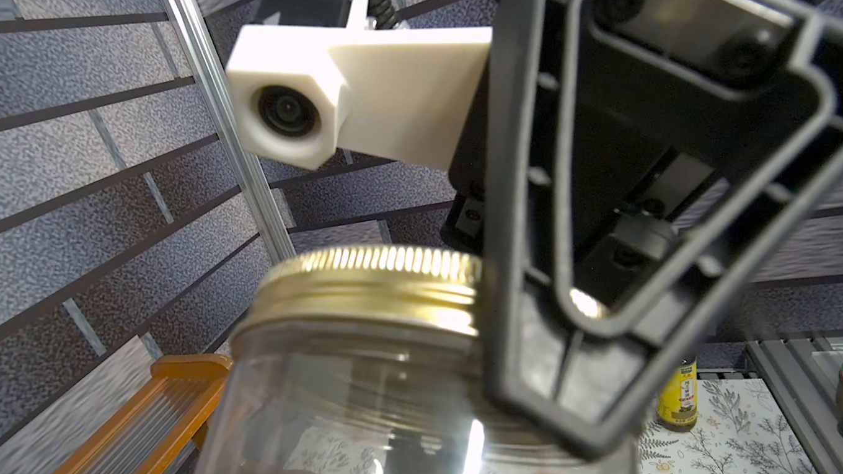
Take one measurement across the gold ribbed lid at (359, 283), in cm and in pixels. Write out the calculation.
True span ≈ 1.1 cm
Edge pixels: (359, 320), (360, 246)
Span in the image = √((360 − 359)² + (320 − 246)²) = 74 px
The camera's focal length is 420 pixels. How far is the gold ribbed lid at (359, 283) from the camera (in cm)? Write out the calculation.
Depth = focal length × true span / span in the image = 420 × 1.1 / 74 = 6.2 cm
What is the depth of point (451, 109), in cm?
12.3
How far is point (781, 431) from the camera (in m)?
0.51
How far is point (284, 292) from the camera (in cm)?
6.3
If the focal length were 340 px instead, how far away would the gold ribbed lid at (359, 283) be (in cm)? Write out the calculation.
Depth = focal length × true span / span in the image = 340 × 1.1 / 74 = 5.1 cm
